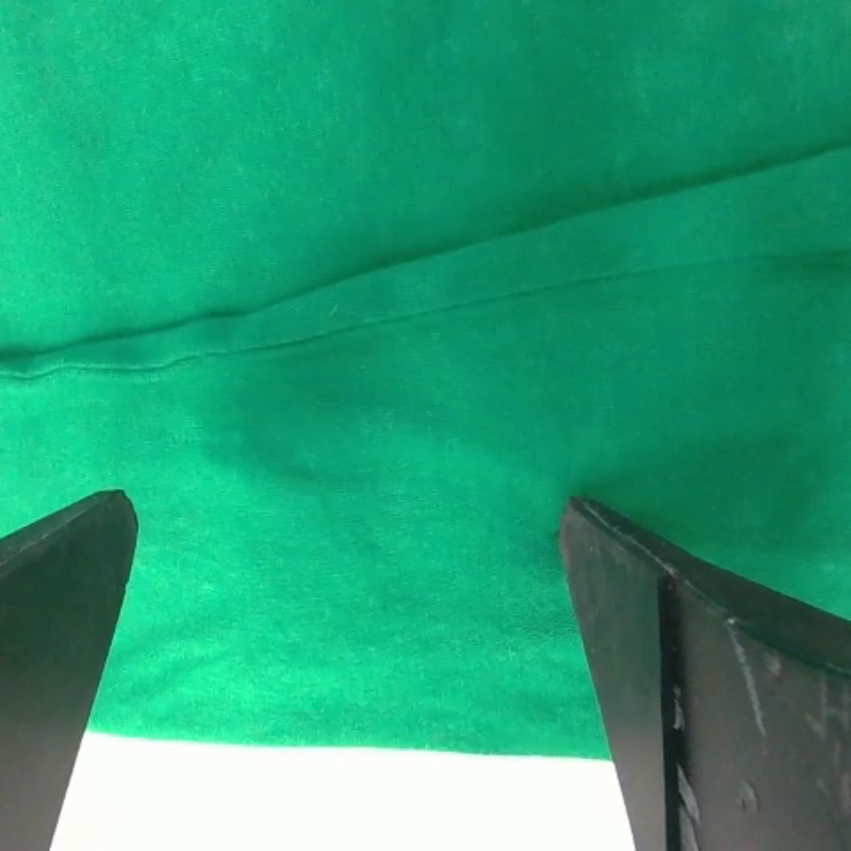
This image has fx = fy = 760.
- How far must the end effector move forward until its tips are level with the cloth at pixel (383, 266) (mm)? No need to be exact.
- Around 32 mm.
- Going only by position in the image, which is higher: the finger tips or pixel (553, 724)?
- The finger tips.
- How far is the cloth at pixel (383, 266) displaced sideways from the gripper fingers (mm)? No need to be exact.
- Right: 6 mm.
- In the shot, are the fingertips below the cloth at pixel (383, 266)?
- Yes.
